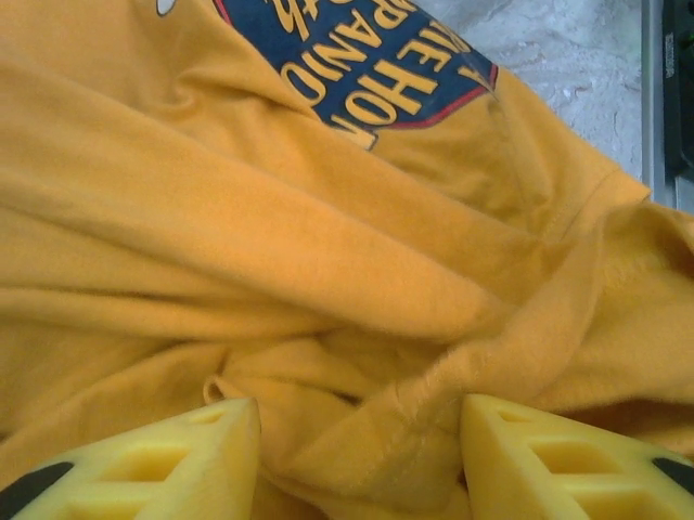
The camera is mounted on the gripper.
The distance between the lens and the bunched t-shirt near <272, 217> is 108 millimetres.
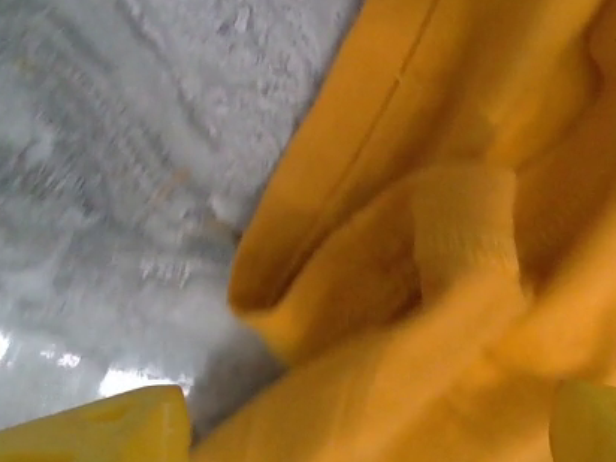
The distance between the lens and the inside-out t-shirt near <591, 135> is 143 millimetres.
